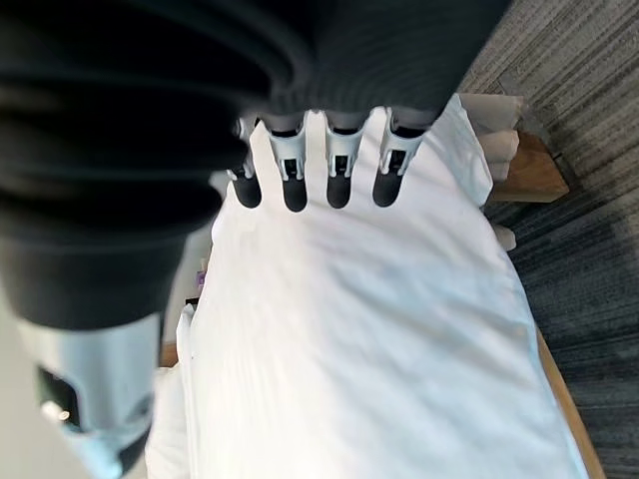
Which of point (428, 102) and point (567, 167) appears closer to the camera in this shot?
point (428, 102)

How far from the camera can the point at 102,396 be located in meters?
0.071

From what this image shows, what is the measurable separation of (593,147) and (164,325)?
72.2 cm

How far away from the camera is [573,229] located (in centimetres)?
57.3

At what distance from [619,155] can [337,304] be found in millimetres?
560

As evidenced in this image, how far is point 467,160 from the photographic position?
36.2cm

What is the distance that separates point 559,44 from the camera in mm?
551

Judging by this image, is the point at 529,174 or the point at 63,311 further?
the point at 529,174

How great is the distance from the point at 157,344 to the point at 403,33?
0.089 meters

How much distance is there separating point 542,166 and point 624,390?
408 mm

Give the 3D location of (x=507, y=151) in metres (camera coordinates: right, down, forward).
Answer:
(0.302, -0.154, 0.466)

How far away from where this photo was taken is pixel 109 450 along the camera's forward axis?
7.7cm

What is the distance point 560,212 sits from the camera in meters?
0.587

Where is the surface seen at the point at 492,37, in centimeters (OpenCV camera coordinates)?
(40.1, -46.2, 66.2)

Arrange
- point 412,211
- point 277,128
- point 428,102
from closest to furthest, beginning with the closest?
point 428,102, point 277,128, point 412,211

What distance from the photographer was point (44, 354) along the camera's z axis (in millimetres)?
66

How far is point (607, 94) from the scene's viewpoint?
502mm

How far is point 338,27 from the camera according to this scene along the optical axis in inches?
2.35

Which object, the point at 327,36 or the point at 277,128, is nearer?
the point at 327,36

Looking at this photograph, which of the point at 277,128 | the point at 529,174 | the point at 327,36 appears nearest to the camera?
the point at 327,36

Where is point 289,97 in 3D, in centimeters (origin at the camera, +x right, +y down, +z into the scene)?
(-0.3, -3.7, 7.4)

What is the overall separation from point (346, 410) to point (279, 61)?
26.8cm
